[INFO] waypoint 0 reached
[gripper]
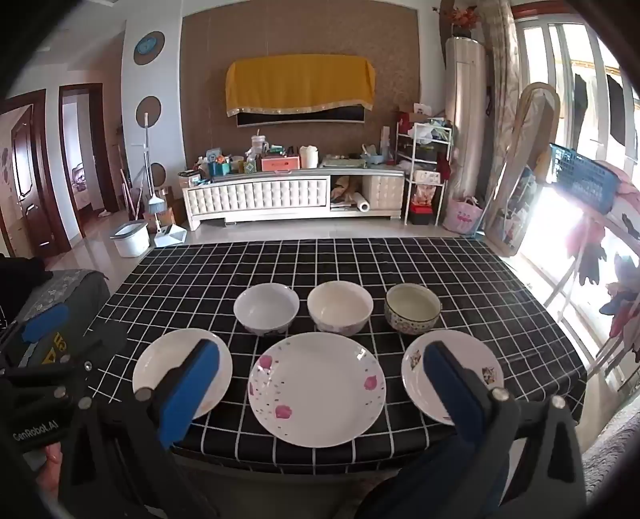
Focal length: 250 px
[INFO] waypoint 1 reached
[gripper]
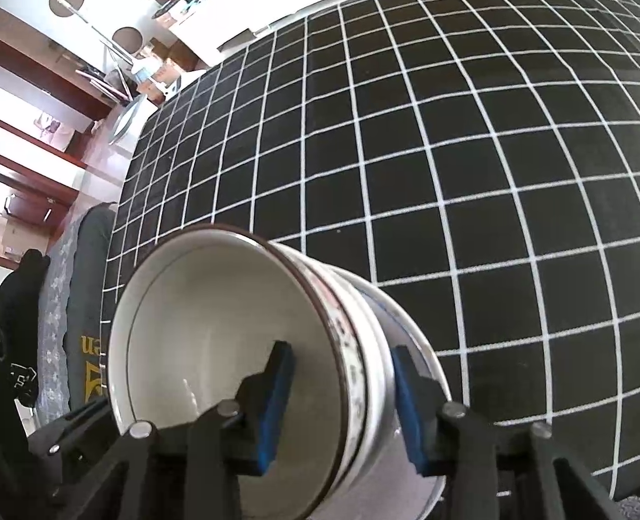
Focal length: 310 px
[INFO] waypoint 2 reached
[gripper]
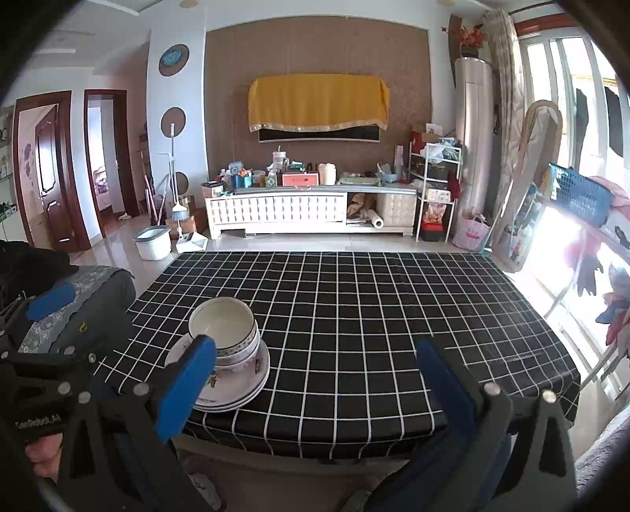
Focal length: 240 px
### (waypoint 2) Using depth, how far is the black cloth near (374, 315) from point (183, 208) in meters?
1.793 m

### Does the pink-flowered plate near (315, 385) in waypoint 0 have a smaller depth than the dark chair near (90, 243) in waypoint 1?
yep

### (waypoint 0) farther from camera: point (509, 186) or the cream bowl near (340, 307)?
point (509, 186)

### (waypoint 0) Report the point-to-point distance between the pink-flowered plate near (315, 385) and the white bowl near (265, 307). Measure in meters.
0.176 m

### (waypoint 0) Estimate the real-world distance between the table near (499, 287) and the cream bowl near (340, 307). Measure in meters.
0.435 m

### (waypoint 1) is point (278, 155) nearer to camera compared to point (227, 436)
nope

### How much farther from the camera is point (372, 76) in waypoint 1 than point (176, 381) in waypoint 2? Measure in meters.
0.172 m

